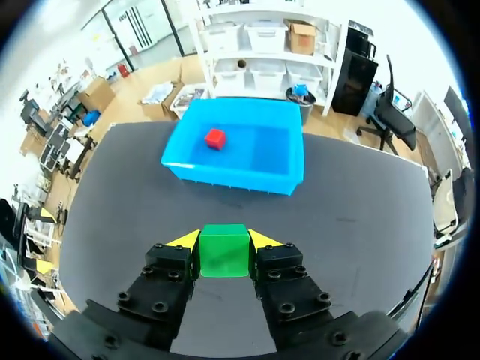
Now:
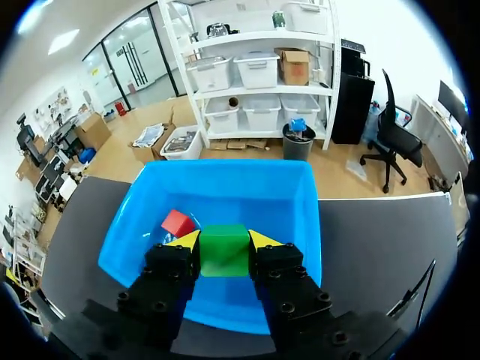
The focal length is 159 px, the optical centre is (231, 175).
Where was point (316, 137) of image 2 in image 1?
[317, 103]
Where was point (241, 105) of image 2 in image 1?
[248, 67]
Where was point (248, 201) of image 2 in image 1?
[261, 128]
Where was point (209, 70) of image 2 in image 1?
[220, 34]
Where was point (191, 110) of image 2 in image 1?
[200, 69]
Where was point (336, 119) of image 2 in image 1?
[337, 90]
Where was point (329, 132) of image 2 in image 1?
[330, 100]
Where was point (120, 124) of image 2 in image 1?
[123, 85]
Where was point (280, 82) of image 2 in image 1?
[287, 50]
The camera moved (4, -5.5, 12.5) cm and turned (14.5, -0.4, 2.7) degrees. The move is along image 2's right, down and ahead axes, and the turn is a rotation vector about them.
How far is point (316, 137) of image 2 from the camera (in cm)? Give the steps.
Same point in image 1: (317, 103)
Lens distortion: too large to triangulate
Estimated depth: about 117.8 cm
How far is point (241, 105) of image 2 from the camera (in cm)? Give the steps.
Same point in image 1: (248, 67)
Lens distortion: too large to triangulate
Estimated depth: about 120.5 cm
